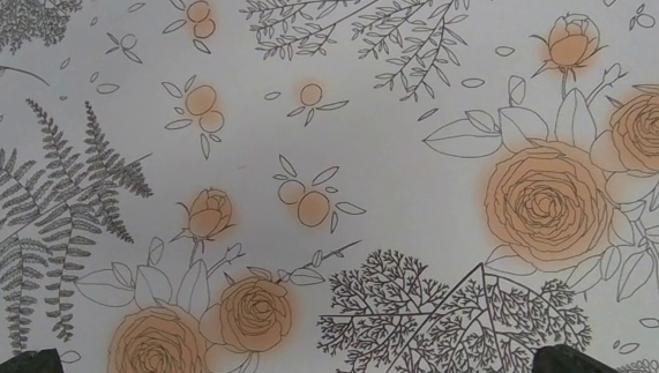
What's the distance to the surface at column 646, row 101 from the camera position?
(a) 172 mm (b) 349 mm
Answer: (a) 172 mm
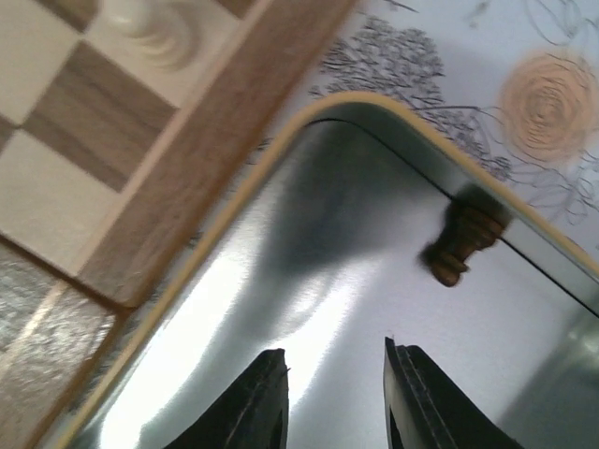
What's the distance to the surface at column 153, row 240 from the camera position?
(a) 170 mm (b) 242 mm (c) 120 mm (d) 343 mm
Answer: (c) 120 mm
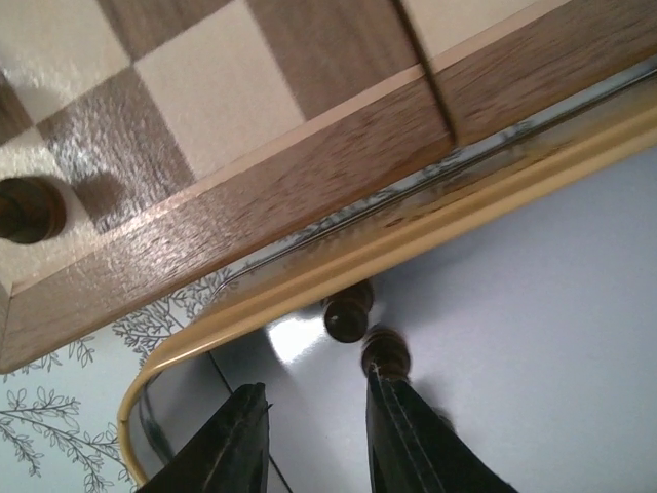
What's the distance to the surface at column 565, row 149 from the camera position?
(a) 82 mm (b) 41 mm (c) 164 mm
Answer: (a) 82 mm
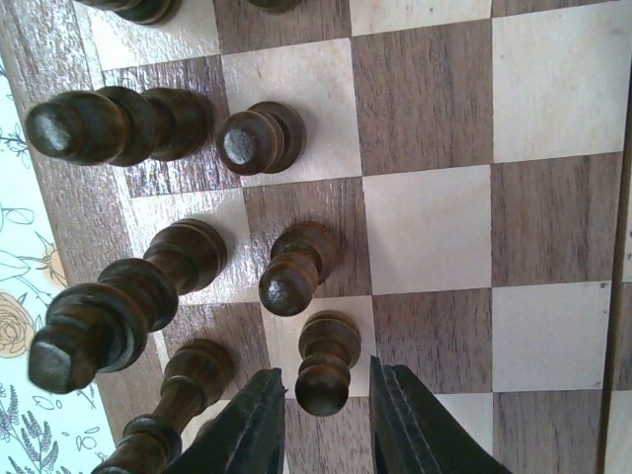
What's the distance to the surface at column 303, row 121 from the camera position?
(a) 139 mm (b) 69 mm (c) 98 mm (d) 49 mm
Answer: (c) 98 mm
